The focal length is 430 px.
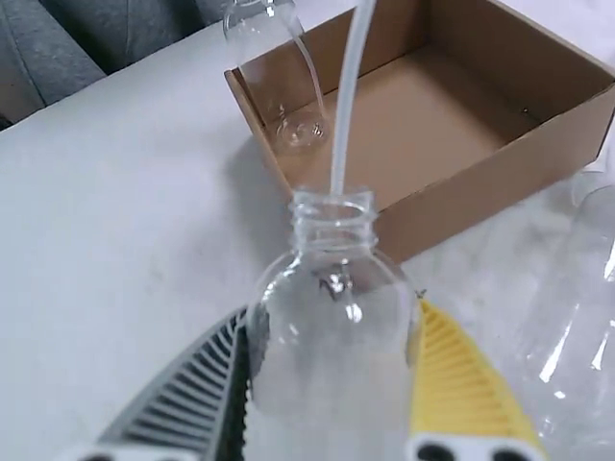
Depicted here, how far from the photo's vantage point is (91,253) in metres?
0.343

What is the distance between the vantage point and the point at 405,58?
350 mm

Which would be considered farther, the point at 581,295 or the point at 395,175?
the point at 395,175

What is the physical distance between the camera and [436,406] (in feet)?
0.289

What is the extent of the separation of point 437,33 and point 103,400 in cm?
35.1

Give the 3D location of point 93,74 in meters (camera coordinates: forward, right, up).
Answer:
(0.513, -0.253, 0.187)

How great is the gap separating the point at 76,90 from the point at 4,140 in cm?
9.8

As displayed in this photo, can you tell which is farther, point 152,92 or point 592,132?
point 152,92

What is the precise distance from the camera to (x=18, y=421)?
27.1 cm

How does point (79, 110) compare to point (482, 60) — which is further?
point (79, 110)

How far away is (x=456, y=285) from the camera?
0.750 feet

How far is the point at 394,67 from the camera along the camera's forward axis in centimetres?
34.6

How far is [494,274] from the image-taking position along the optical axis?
226mm

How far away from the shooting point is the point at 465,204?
0.762 feet

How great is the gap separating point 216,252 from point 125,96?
0.266 meters

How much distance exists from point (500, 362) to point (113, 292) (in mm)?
253

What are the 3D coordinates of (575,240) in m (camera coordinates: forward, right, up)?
(0.222, 0.136, -0.004)
